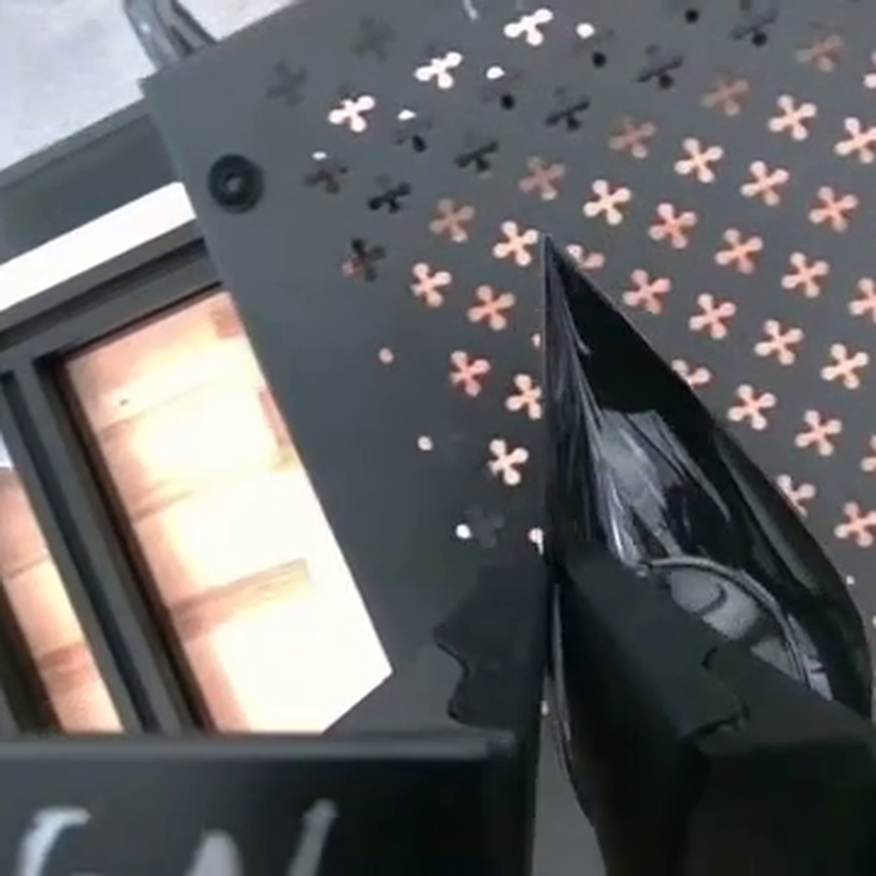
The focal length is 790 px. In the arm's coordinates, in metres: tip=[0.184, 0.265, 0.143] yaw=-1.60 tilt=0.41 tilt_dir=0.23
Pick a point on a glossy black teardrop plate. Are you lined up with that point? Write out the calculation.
Glossy black teardrop plate: pixel (658, 526)
Spot straight below the gripper: (559, 566)
Error right in the picture: about 0.015 m
Error up in the picture: about 0.006 m
Picture right, in the arm's axes = (cos(yaw), sin(yaw)) = (cos(-1.60), sin(-1.60)) = (-0.029, -1.000)
Picture up, in the arm's axes = (-sin(yaw), cos(yaw)) = (1.000, -0.029)
Move = error right * picture right + error up * picture up = 0.015 * (-0.029, -1.000) + 0.006 * (1.000, -0.029) = (0.006, -0.015) m
Goal = tip + move = (0.184, 0.265) + (0.006, -0.015) = (0.190, 0.250) m
Length of the move = sqrt(0.006^2 + (-0.015)^2) = 0.016 m
Lined up (within 0.02 m)? 0.016 < 0.02, so yes
